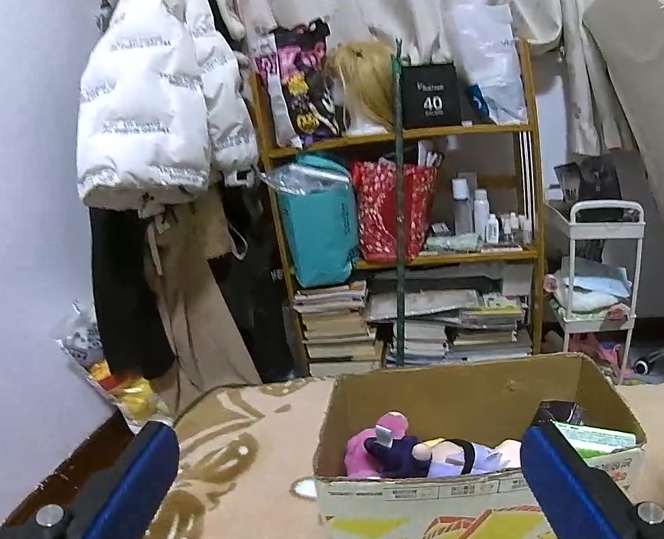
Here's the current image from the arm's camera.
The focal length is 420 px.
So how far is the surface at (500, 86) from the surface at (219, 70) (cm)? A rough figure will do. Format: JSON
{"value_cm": 67}

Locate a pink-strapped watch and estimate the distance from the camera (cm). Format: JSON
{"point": null, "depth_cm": null}

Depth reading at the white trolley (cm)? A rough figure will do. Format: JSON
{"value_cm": 89}

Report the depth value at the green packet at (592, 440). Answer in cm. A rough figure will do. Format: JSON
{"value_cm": 24}

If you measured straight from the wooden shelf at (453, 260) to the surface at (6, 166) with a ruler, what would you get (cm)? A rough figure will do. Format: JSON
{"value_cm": 124}

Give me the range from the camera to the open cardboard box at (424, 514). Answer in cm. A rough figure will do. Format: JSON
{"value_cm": 24}

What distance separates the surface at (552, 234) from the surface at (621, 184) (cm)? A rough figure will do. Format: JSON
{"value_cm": 37}

